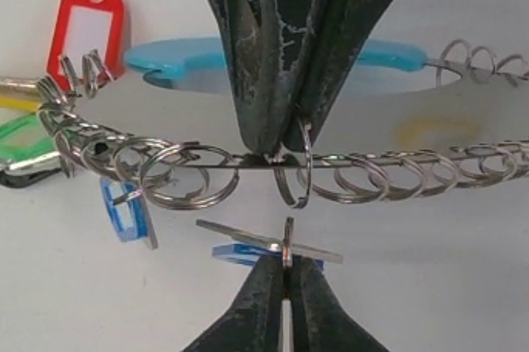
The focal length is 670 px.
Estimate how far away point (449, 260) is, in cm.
28.5
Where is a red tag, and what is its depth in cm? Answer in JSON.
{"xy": [88, 22], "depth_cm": 24.0}
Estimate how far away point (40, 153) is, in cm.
23.1
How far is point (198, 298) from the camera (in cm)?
25.0
